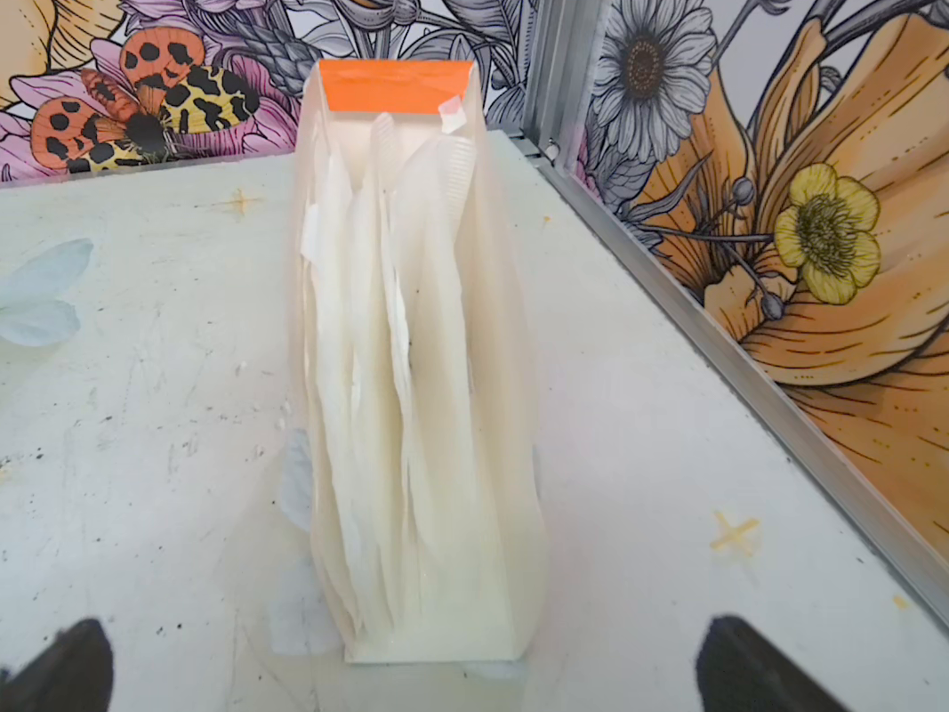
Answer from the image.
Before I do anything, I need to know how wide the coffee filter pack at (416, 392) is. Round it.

6 centimeters.

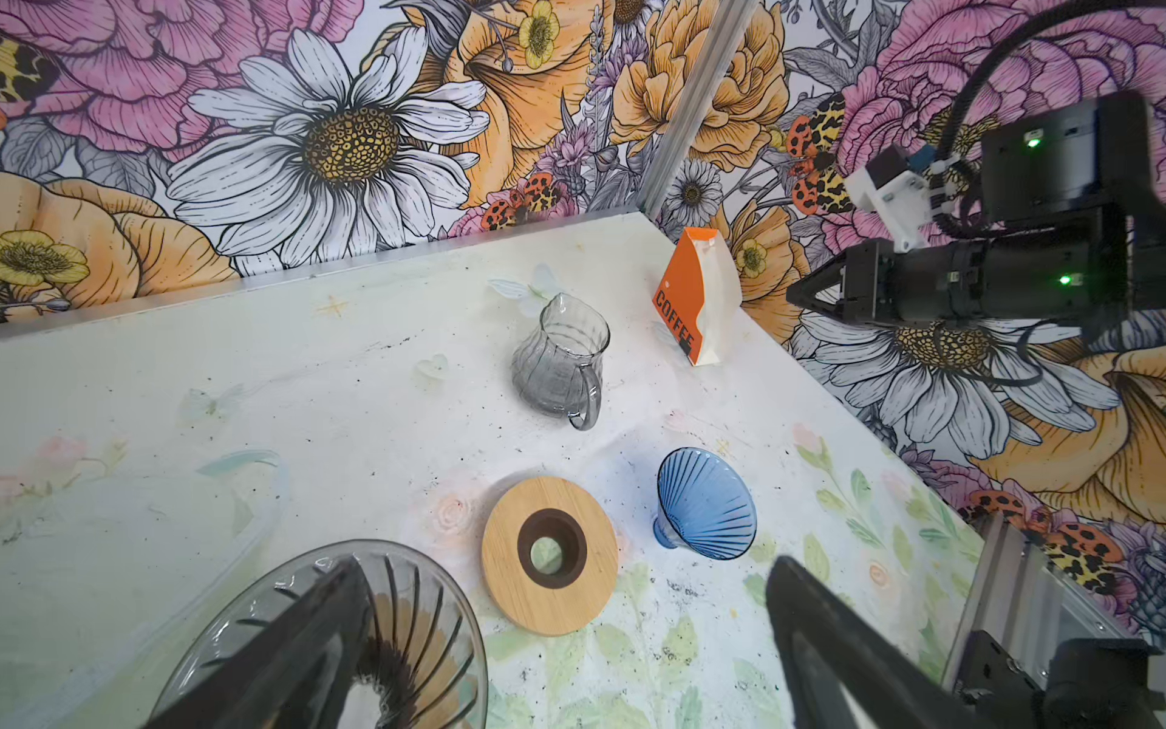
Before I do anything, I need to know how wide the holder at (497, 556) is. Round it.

12 centimeters.

